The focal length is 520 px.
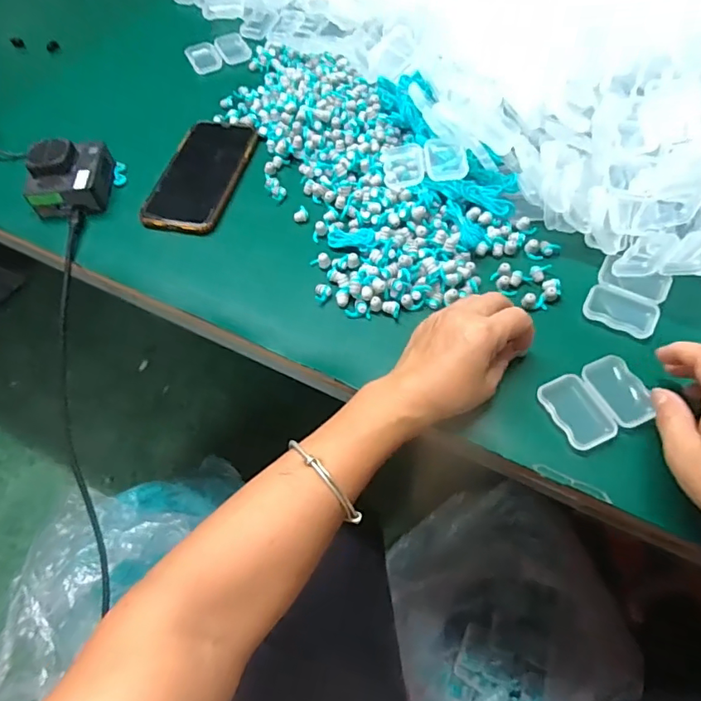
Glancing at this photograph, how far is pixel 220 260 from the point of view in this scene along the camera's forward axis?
495 millimetres

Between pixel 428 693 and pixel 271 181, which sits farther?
pixel 428 693

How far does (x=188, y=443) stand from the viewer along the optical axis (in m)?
1.170

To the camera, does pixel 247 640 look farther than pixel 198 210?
No

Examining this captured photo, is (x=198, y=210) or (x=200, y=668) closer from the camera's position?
(x=200, y=668)

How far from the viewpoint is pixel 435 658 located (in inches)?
27.07

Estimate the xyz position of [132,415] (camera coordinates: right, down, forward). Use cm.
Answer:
(-50.8, 15.2, 121.5)

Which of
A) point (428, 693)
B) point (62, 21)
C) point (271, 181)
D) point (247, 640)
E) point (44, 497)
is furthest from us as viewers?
point (44, 497)

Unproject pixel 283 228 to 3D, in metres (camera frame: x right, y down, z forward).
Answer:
(-0.065, -0.119, 0.509)

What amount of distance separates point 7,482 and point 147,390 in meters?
0.340

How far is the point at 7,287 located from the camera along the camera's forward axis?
1345mm

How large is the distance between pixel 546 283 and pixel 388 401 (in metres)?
0.192

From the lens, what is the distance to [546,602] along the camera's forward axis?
71.9 cm

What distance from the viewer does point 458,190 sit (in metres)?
0.476

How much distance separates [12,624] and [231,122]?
2.106ft

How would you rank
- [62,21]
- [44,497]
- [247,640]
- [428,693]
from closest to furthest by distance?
1. [247,640]
2. [428,693]
3. [62,21]
4. [44,497]

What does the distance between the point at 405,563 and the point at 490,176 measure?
588 mm

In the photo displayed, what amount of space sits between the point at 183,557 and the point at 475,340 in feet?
0.744

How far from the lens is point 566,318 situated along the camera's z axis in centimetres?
44.4

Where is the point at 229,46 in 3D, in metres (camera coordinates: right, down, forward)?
(-0.156, -0.394, 0.675)

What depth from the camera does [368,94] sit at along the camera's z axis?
0.550 meters

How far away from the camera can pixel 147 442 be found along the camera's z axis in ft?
3.873

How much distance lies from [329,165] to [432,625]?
1.950 feet
